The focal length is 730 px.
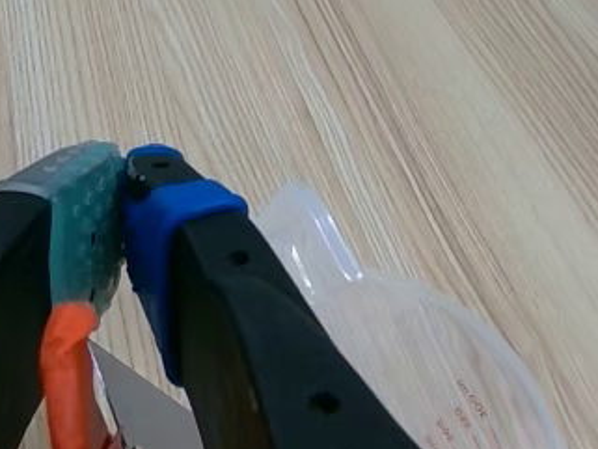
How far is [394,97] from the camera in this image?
1.219ft

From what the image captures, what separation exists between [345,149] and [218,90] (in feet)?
0.219

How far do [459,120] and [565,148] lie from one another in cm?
5.4

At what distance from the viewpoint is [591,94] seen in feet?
1.335

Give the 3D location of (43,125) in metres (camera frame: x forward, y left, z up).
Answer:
(0.313, 0.114, 0.044)

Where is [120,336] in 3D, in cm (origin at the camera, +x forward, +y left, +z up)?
(25.0, 6.2, -3.9)

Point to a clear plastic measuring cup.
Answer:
[423, 394]

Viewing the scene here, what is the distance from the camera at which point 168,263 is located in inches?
4.06

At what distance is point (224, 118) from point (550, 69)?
188 millimetres

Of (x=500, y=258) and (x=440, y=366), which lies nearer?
(x=440, y=366)

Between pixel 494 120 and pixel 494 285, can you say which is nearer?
pixel 494 285

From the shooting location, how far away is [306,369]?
0.073m

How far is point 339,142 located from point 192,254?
260mm

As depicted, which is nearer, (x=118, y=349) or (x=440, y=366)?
(x=118, y=349)

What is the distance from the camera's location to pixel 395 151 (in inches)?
13.84

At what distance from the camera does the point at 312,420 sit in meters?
0.067

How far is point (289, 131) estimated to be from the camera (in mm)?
344

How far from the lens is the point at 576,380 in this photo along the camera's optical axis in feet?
0.998
